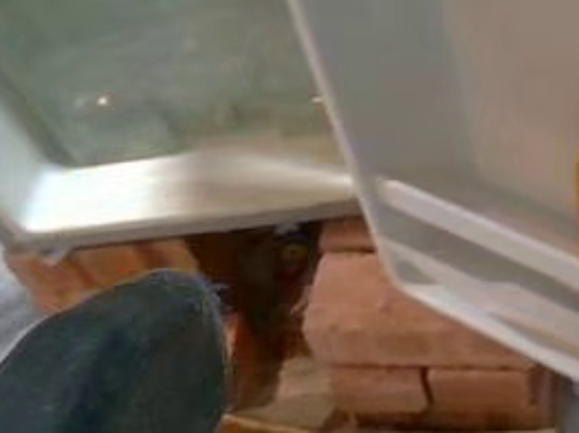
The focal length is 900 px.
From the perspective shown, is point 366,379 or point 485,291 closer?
point 485,291

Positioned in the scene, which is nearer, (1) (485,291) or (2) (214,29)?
(1) (485,291)

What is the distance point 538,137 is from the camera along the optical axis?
571 mm

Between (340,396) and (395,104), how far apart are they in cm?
39.2

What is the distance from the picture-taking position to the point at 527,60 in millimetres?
530

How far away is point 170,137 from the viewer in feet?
3.086

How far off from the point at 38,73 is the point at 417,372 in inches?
17.67

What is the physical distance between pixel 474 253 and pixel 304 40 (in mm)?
193

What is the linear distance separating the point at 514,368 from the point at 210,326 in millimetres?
730

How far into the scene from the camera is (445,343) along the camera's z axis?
78.8cm

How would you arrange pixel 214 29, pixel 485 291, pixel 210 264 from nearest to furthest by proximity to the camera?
pixel 485 291
pixel 214 29
pixel 210 264

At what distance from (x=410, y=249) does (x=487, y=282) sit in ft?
0.200

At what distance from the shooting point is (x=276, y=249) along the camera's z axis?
1095mm

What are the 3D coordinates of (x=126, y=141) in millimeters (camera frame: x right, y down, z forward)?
(-159, -73, 950)

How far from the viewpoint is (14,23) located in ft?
2.824

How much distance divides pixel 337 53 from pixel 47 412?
1.609ft

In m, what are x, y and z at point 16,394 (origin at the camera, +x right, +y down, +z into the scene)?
(-0.020, 0.014, 0.072)

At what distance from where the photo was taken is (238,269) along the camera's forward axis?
1.036m

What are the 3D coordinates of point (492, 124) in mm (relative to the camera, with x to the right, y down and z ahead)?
(137, -63, 605)

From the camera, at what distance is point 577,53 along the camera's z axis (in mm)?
489

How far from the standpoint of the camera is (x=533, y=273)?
1.960ft

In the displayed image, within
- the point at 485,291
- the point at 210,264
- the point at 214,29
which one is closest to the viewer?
the point at 485,291

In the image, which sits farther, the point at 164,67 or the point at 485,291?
the point at 164,67
